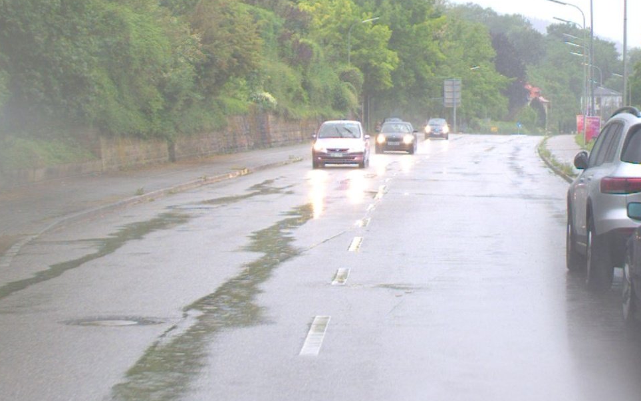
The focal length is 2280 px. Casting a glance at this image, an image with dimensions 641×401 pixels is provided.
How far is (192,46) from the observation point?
6888 cm

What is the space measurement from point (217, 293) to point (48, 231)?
468 inches

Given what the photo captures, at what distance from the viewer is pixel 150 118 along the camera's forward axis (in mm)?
60718

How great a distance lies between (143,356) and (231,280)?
22.4ft

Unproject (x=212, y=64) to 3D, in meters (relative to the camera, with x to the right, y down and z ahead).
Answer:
(-3.36, -4.20, 71.04)

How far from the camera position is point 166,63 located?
62255 mm

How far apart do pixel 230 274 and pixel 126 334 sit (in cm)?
651

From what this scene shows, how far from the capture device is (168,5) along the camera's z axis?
65.2 metres

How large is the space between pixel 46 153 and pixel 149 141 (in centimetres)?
1336

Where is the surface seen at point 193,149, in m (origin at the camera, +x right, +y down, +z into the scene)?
(-4.05, -1.62, 72.40)

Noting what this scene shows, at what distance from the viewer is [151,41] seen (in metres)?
60.9

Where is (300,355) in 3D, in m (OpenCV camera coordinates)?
(-0.13, 0.99, 14.76)

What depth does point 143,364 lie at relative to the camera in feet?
47.6

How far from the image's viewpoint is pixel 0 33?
40.9 meters

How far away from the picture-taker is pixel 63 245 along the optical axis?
2804 centimetres

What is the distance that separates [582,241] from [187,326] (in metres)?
4.39

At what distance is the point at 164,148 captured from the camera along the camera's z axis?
6586cm
